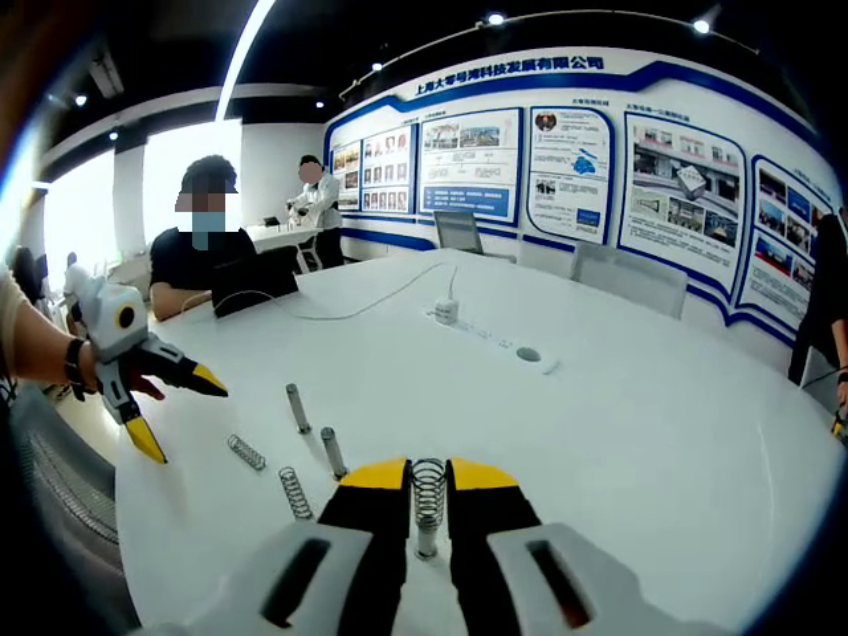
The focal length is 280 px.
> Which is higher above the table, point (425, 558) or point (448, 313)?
point (448, 313)
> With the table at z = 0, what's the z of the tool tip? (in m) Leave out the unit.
0.107
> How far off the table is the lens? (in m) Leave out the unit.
0.218
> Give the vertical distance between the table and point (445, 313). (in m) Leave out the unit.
0.025
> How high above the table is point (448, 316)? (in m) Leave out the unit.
0.020
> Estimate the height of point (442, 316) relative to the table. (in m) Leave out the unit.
0.018
